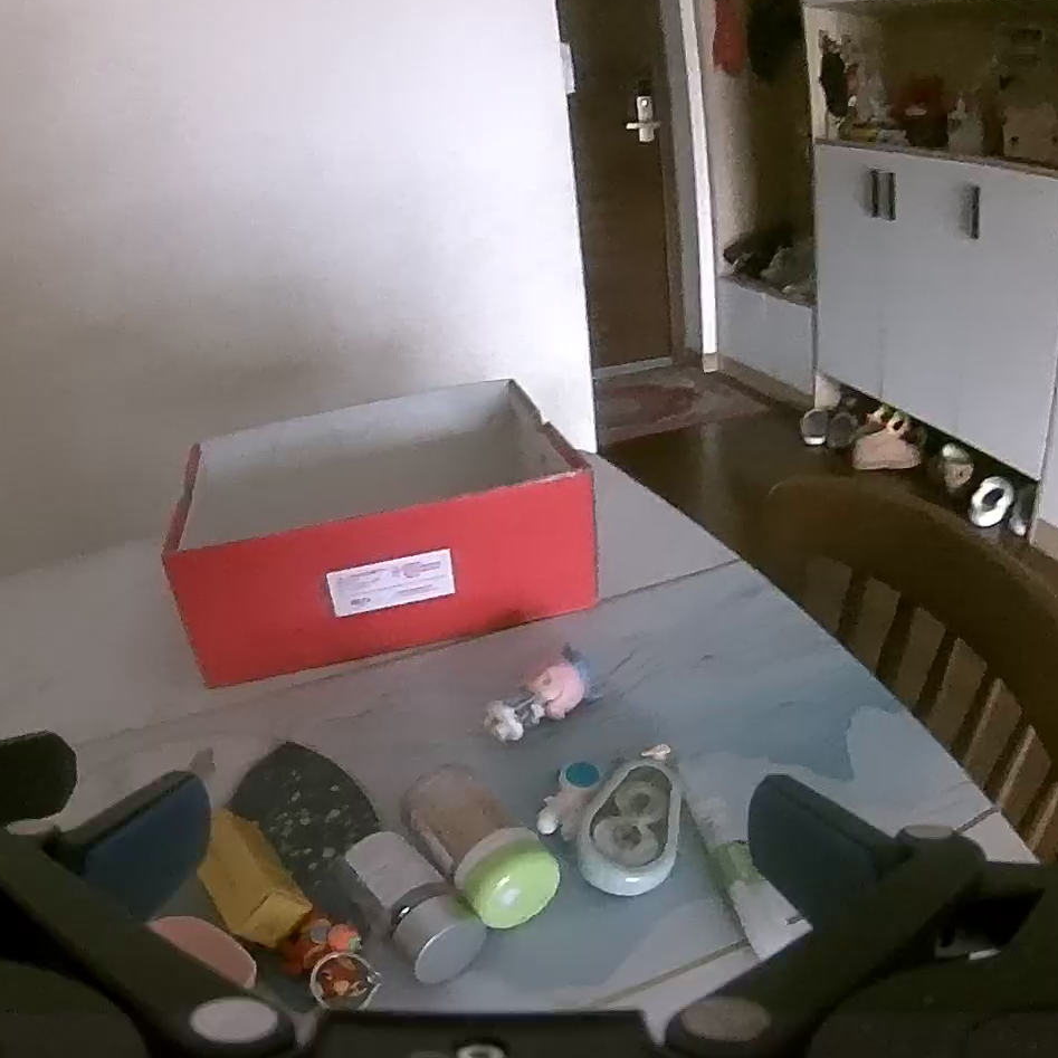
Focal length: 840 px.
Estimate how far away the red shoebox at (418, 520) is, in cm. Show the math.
Actual span: about 27.3 cm
Endpoints: (166, 571), (591, 486)
Span in the image = sqrt((591 - 166)^2 + (571 - 486)^2) = 433 px
Distance from the camera = focal length * actual span / span in the image = 840 * 27.3 / 433 = 53.0 cm
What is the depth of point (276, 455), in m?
0.684
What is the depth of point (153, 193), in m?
1.140
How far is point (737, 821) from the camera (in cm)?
39.7
